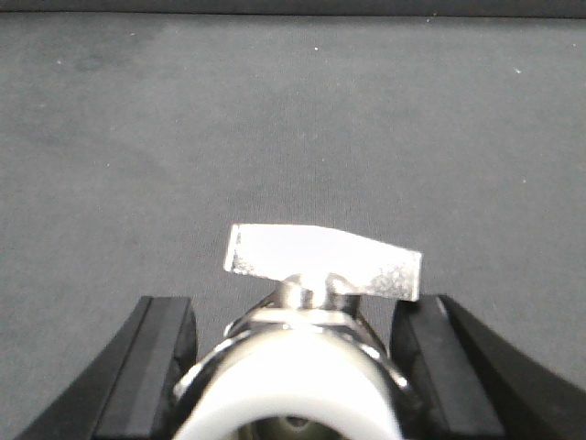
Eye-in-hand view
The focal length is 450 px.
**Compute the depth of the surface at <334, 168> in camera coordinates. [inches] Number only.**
21.4

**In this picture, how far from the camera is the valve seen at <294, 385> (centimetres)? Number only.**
8.1

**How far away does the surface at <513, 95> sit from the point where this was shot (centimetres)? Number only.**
63.6

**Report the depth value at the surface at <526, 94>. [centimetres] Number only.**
63.6

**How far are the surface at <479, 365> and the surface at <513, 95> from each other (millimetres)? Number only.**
639

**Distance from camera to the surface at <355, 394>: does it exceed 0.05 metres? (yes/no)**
Yes.

